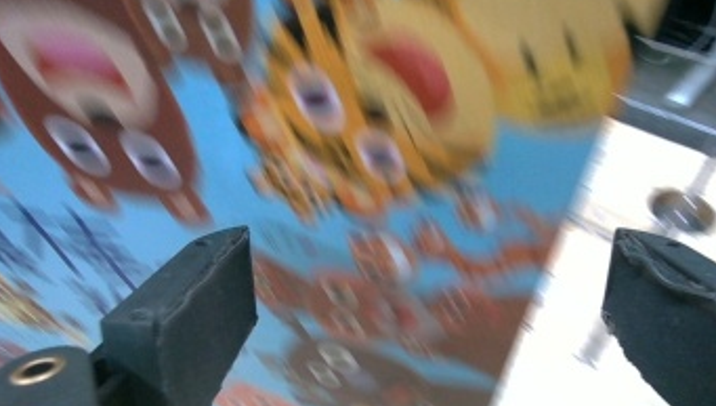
Distance of point 337,388 from the lens?
approx. 6.9 inches
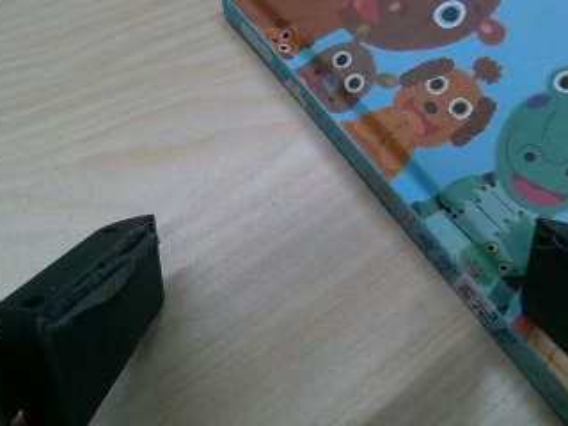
Distance of point 300,327 from the lens?
approx. 3.9 inches
